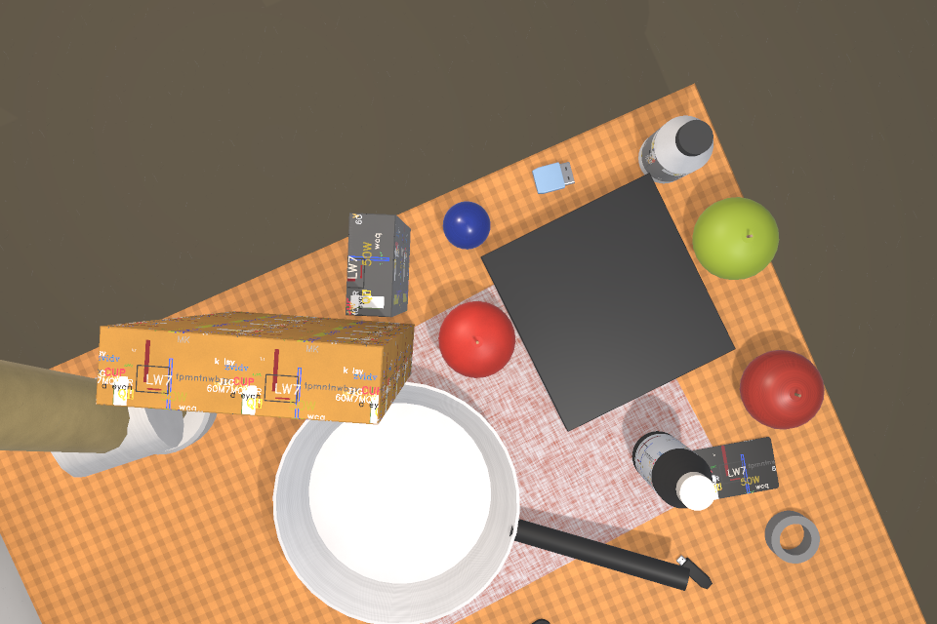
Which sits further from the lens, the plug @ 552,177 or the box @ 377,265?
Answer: the plug
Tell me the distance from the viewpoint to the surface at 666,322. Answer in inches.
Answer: 32.2 inches
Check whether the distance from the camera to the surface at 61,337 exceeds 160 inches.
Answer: no
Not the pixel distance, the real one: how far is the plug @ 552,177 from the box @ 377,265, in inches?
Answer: 9.6 inches
